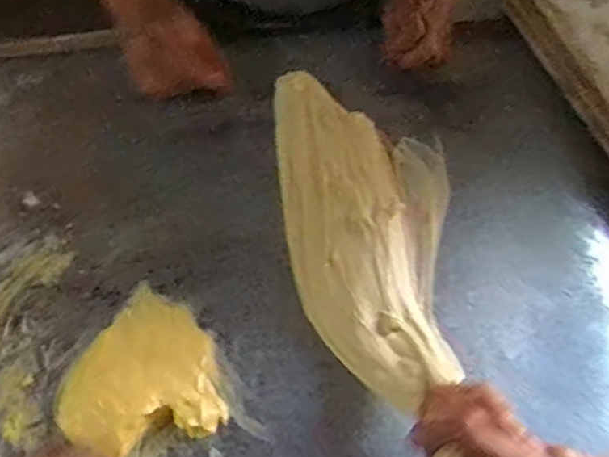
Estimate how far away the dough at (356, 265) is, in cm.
58.7
